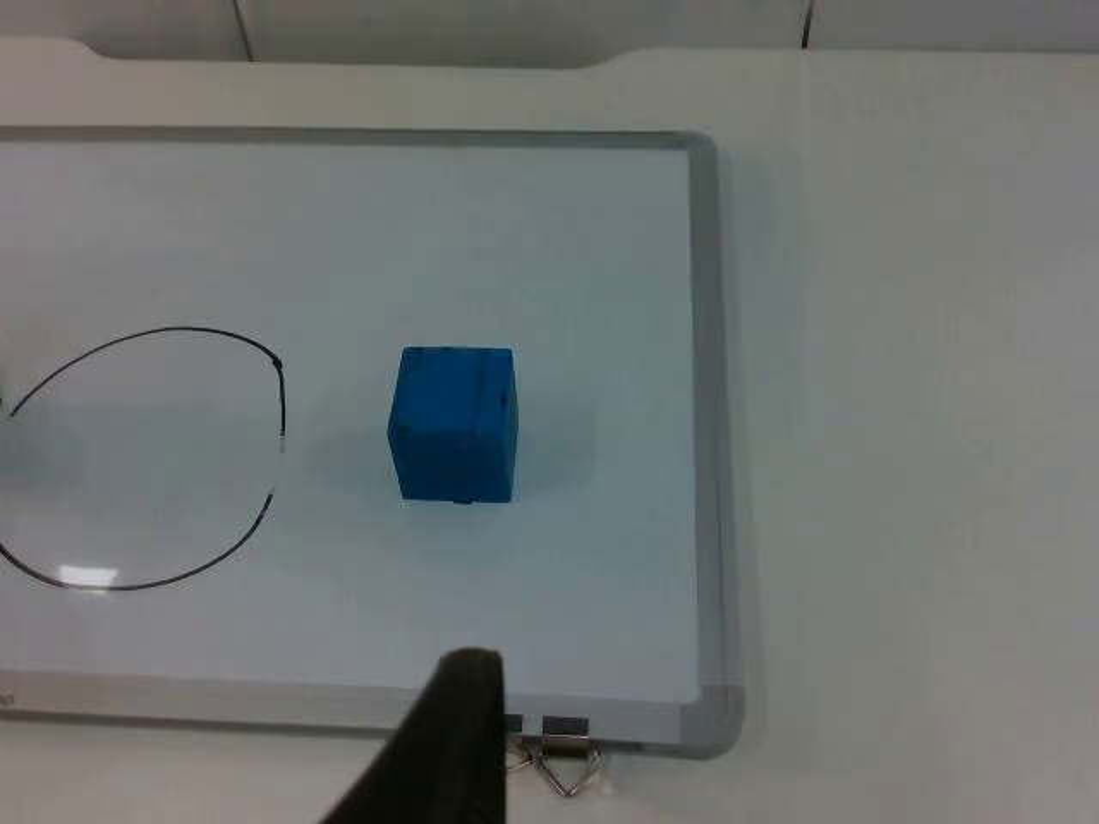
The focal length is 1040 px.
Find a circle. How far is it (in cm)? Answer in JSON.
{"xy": [138, 457], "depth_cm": 49.6}
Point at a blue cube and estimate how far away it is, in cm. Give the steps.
Position in the image: (452, 424)
Endpoints: (453, 347), (453, 502)
Apparent size = 502 - 347 = 155 px
True size ~ 6.9 cm
Distance from the camera = focal length * true size / apparent size = 1040 * 6.9 / 155 = 46.3 cm
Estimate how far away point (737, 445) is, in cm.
48.9
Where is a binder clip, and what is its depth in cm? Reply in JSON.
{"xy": [560, 761], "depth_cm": 39.8}
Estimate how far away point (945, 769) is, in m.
0.387
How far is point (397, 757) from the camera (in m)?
0.092
